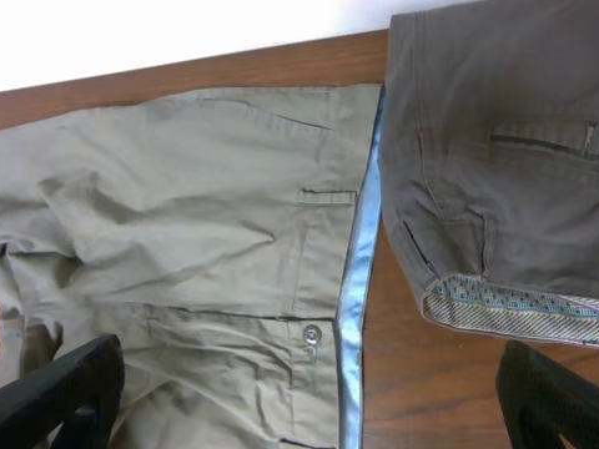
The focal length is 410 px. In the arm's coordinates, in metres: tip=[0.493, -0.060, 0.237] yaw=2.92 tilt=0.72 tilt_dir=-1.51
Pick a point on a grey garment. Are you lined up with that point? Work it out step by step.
Grey garment: pixel (538, 162)
Going straight down, the gripper lands at: (383, 341)
Gap right in the image ≈ 0.113 m
Gap up in the image ≈ 0.120 m
Image right, in the arm's axes = (cos(yaw), sin(yaw)) = (cos(2.92), sin(2.92)) = (-0.976, 0.220)
Image up, in the arm's axes = (-sin(yaw), cos(yaw)) = (-0.220, -0.976)
Move = gap right × image right + gap up × image up = 0.113 × (-0.976, 0.220) + 0.120 × (-0.220, -0.976) = (-0.137, -0.092) m
Goal = tip + move = (0.493, -0.060) + (-0.137, -0.092) = (0.356, -0.152) m
Length of the move = √((-0.137)² + (-0.092)²) = 0.165 m
Lined up (within 0.02 m)? 0.165 ≥ 0.02, so no
